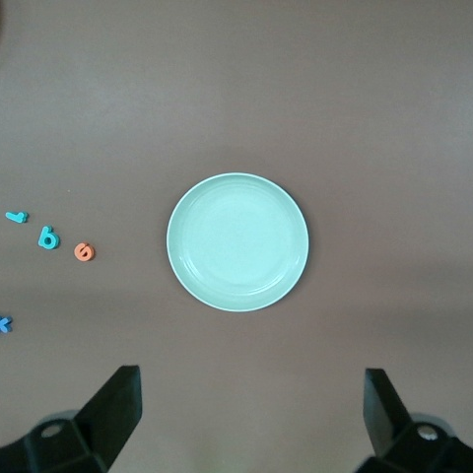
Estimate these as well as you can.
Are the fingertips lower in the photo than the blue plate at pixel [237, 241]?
Yes.

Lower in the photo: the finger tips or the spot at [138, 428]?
In the photo, the spot at [138, 428] appears lower than the finger tips.

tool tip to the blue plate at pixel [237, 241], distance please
396 mm, roughly.

